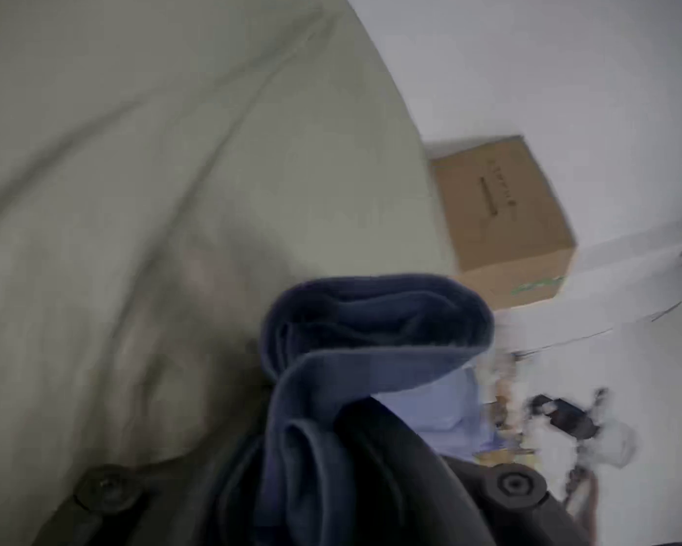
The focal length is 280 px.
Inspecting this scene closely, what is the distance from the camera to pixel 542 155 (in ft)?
3.612

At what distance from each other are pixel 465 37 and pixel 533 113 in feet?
1.586

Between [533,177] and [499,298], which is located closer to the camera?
[533,177]

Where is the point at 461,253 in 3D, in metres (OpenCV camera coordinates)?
(0.459, -0.071, 0.998)

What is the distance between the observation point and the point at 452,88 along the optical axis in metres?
0.873

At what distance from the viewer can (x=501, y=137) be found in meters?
1.060

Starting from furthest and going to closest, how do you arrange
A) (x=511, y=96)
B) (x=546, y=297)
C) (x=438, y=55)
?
(x=546, y=297), (x=511, y=96), (x=438, y=55)

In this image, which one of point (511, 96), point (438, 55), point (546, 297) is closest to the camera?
point (438, 55)

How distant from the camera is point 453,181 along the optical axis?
114.4cm

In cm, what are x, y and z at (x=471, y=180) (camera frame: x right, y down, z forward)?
(58.2, -39.7, 110.3)

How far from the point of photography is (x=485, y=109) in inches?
37.05

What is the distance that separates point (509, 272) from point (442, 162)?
0.615 m

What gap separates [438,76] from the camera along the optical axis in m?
0.832

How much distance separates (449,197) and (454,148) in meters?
0.262

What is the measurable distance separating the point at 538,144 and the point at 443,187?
57.1 cm

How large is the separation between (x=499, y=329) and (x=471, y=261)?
81.6 cm

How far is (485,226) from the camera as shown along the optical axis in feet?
3.247

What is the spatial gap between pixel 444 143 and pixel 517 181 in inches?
14.46

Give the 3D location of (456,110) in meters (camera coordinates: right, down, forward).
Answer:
(0.497, -0.658, 0.965)

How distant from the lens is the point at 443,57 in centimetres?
75.9

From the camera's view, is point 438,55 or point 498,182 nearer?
point 438,55

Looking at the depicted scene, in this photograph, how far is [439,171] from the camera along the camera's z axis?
3.960ft
